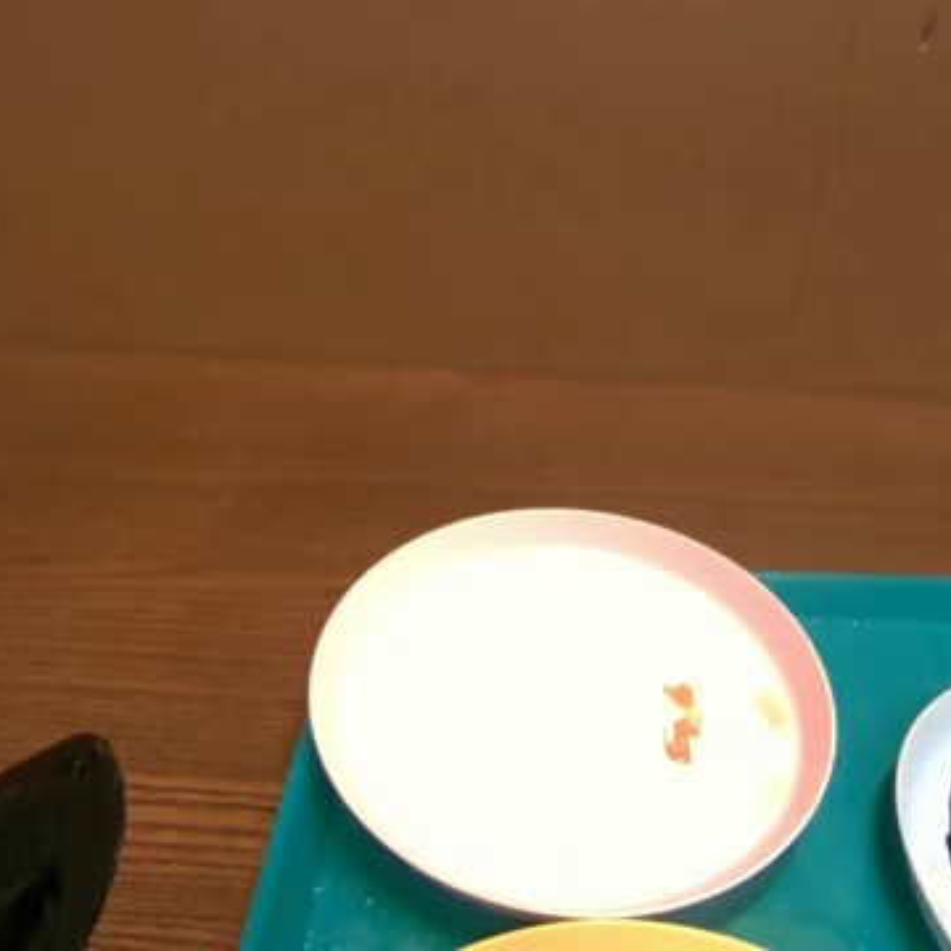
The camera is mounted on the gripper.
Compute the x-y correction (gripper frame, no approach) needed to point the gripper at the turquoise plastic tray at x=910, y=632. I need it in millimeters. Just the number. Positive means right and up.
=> [167, -160]
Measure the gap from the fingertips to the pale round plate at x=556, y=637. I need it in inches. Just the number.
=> 10.2
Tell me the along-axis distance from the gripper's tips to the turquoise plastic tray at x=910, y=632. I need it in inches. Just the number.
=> 9.7
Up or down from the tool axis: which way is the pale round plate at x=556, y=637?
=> down
